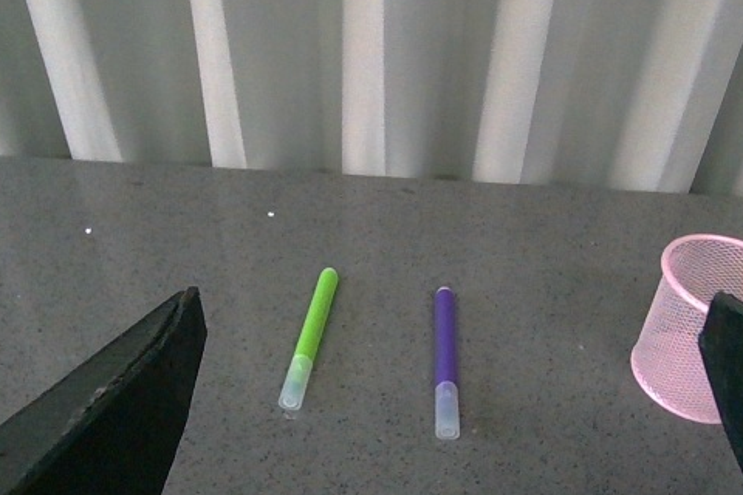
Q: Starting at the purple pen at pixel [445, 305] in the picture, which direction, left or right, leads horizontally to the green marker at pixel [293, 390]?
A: left
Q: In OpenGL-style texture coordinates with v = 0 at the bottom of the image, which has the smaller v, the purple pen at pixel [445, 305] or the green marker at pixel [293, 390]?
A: the green marker
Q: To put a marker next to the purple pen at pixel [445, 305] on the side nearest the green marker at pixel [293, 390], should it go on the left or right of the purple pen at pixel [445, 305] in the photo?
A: left
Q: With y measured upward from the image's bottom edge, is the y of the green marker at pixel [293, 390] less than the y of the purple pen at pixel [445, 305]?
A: yes
